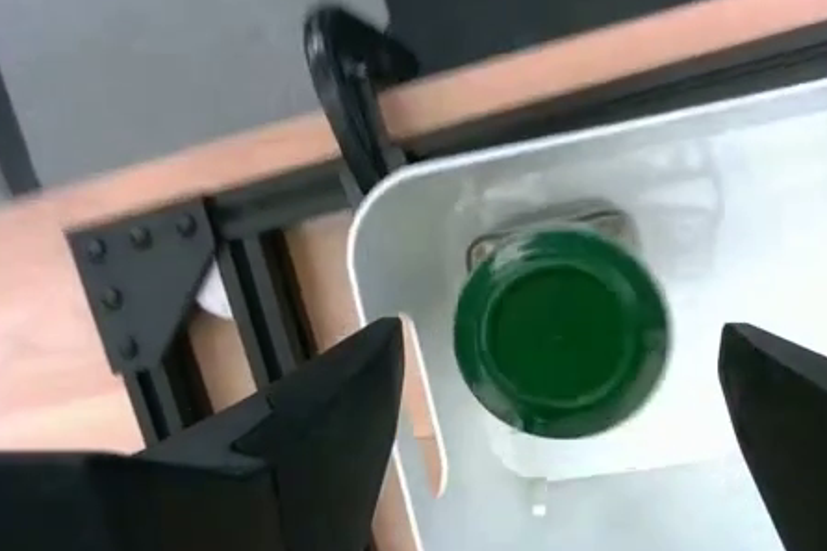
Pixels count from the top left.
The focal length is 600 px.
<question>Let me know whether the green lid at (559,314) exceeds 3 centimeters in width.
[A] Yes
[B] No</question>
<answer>A</answer>
